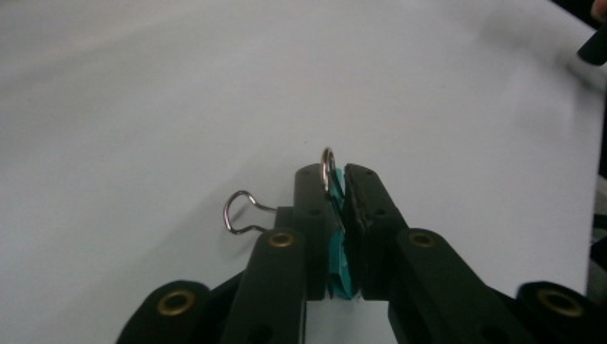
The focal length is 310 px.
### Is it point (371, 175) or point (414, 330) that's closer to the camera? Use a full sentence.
Between point (371, 175) and point (414, 330), the one more in the foreground is point (414, 330).

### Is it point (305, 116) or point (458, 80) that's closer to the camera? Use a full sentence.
Between point (305, 116) and point (458, 80), the one more in the foreground is point (305, 116).

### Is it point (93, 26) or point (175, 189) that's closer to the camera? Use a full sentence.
Between point (93, 26) and point (175, 189), the one more in the foreground is point (175, 189).

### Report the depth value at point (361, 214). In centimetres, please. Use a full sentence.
Point (361, 214) lies at roughly 8.1 cm from the camera.

